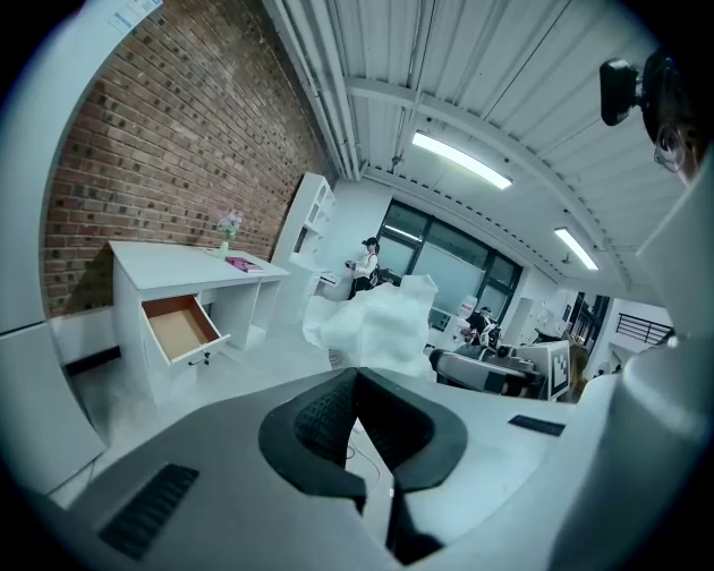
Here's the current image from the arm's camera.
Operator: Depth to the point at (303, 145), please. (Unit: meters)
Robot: 1.80
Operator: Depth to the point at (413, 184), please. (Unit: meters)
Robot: 3.25
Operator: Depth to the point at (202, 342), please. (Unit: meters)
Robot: 0.69
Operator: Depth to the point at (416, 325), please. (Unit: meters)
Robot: 0.12
